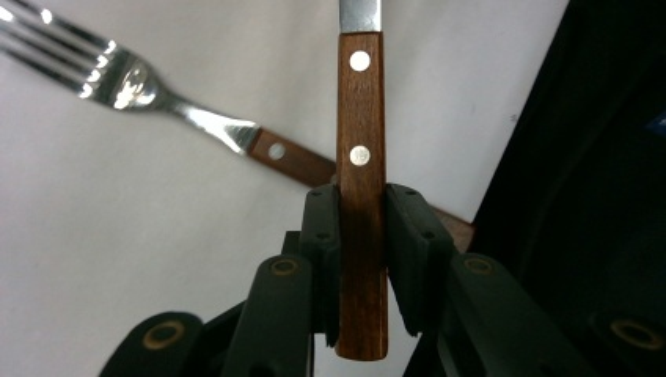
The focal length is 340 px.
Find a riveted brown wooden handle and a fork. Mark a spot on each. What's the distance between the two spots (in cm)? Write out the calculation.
Riveted brown wooden handle: pixel (362, 165), depth ≈ 8.8 cm
Fork: pixel (87, 62), depth ≈ 13.4 cm
Offset across the image ≈ 11.4 cm
Depth offset = 13.4 − 8.8 = 4.6 cm
Distance = √(offset across the image² + depth offset²) = √(11.4² + 4.6²) = 12.3 cm
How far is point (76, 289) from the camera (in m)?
0.134
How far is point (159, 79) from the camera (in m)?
0.138
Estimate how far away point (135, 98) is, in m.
0.136
